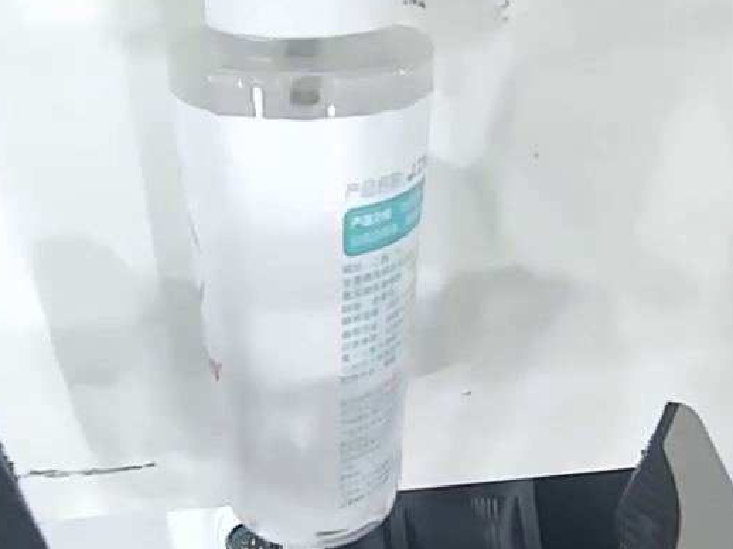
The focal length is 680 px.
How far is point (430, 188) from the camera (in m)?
0.136
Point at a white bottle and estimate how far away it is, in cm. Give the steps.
Position in the image: (306, 88)
Opposite edges: (171, 84), (432, 84)
Apparent size = 432 - 171 = 261 px
Real size ≈ 3.7 cm
Depth = focal length * real size / apparent size = 680 * 3.7 / 261 = 9.6 cm
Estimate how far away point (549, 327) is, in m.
0.162
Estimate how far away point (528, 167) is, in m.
0.136
